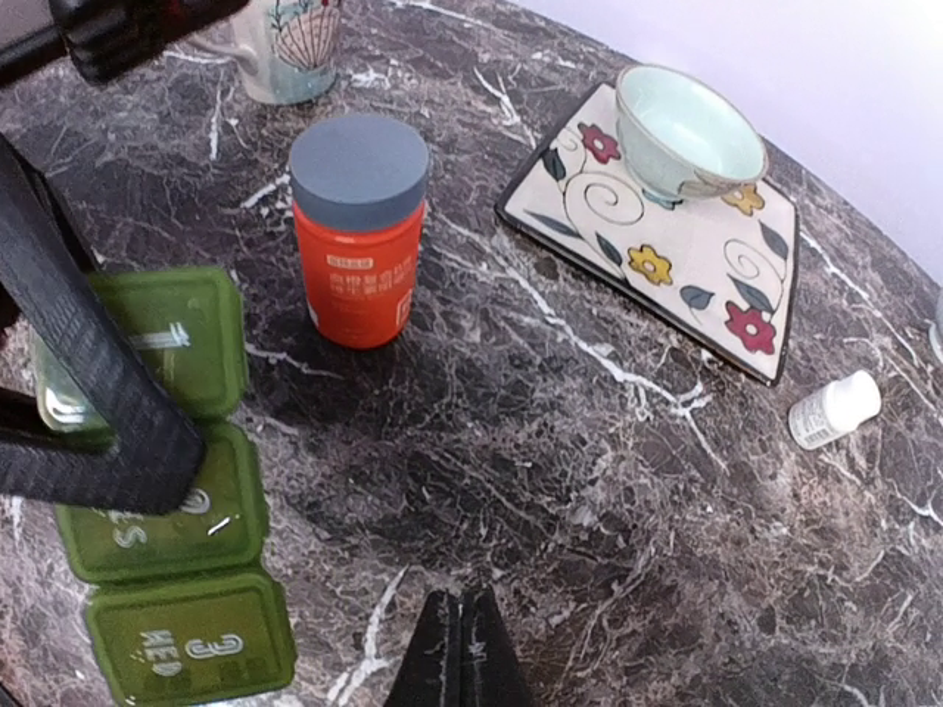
<question>Gripper tips nearest to the orange bottle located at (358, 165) or the flowered tile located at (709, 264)?</question>
<answer>The orange bottle</answer>
